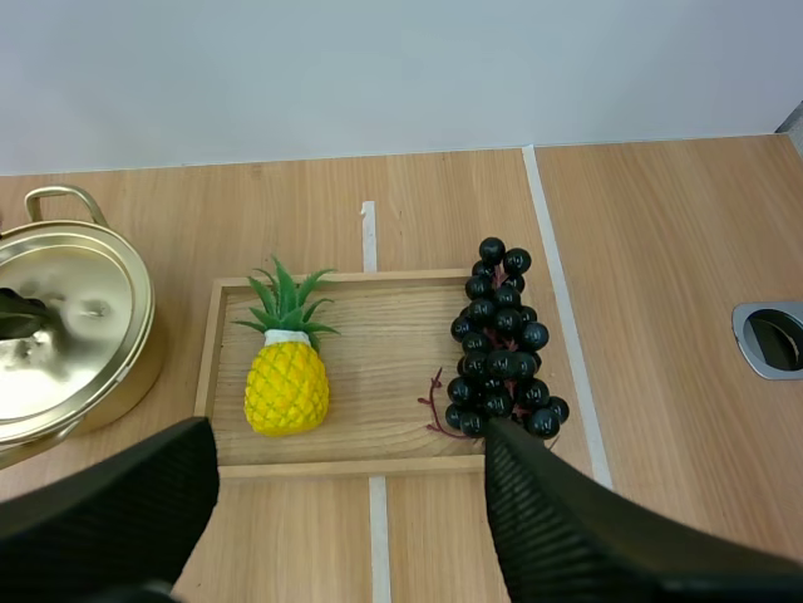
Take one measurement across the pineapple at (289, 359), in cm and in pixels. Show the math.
Physical size ≈ 12.4 cm
Opposite edges: (281, 263), (295, 432)
Size in the image = √((295 − 281)² + (432 − 263)²) = 170 px
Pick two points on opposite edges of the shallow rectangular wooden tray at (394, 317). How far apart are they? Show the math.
Physical size ≈ 15.5 cm
Opposite edges: (331, 275), (340, 474)
Size in the image = √((340 − 331)² + (474 − 275)²) = 199 px
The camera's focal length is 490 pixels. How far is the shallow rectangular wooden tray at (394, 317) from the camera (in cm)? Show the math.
Depth = focal length × physical size ÷ size in the image = 490 × 15.5 ÷ 199 = 38.2 cm
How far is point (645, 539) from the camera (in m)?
0.062
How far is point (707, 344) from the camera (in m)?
0.396
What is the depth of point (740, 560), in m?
0.055
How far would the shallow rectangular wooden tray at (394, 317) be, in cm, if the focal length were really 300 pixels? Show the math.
Depth = focal length × physical size ÷ size in the image = 300 × 15.5 ÷ 199 = 23.4 cm
